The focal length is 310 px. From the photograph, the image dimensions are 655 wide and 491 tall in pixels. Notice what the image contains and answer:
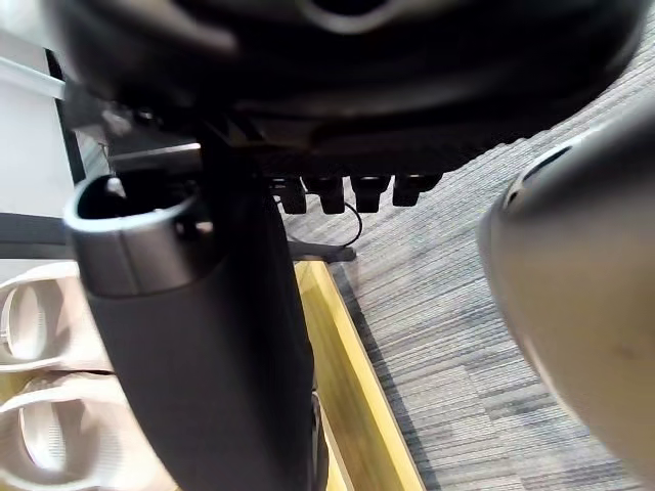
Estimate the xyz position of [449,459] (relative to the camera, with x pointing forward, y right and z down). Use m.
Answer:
(0.558, 0.211, 0.376)

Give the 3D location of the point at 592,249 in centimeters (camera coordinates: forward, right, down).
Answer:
(11.4, 9.6, -0.1)

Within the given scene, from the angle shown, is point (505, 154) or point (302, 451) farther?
point (505, 154)

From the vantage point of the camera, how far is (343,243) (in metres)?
0.68

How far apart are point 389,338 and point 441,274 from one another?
165 mm

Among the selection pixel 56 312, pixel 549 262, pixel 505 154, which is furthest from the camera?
pixel 505 154

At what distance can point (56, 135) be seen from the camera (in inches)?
46.06

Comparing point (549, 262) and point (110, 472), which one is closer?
point (549, 262)

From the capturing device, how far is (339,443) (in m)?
0.54

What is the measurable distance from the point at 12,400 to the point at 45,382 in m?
0.02

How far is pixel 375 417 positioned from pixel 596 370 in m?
0.47

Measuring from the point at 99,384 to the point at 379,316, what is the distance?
48.8cm

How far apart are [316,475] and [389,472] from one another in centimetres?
52.4

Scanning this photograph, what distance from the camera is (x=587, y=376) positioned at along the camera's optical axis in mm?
118

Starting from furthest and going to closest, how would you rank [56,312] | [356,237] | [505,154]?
1. [356,237]
2. [505,154]
3. [56,312]

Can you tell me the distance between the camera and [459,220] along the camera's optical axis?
565mm

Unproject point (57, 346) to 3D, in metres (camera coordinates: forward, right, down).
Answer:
(0.256, -0.231, 0.079)

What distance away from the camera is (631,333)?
10.1 centimetres

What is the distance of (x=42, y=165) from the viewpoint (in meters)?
1.08

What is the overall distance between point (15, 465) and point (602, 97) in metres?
0.81

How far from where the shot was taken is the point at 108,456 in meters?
0.22

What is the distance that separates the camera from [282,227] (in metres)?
0.08

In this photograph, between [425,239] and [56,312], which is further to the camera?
[425,239]
